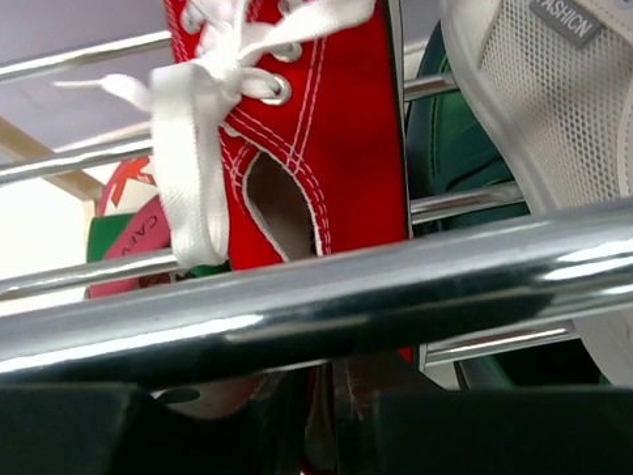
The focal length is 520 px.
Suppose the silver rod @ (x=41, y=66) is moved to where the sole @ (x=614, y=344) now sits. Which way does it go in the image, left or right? right
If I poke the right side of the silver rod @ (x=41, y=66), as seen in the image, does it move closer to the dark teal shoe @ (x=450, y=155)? no
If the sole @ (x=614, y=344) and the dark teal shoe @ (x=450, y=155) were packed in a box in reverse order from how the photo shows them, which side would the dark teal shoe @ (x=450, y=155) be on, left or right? right
